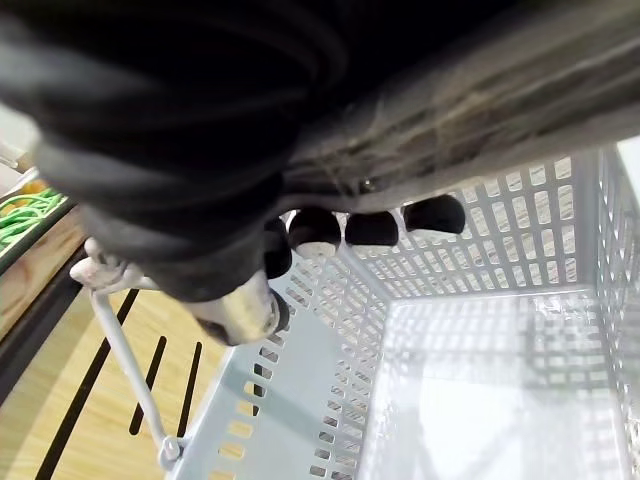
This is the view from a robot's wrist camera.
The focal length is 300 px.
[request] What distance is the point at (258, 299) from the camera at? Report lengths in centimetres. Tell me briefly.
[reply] The distance from the camera to the point at (258, 299) is 9.1 centimetres.
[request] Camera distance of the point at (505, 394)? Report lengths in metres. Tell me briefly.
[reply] The camera is separated from the point at (505, 394) by 0.279 metres.
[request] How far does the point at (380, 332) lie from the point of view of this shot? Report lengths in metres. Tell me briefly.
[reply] Relative to the camera, the point at (380, 332) sits at a depth of 0.368 metres.
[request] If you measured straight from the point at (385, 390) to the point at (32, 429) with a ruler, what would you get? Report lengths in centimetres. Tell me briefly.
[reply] As the crow flies, the point at (385, 390) to the point at (32, 429) is 48.8 centimetres.
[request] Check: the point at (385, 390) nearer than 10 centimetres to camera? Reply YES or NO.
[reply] NO
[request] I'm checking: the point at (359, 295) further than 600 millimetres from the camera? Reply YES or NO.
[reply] NO
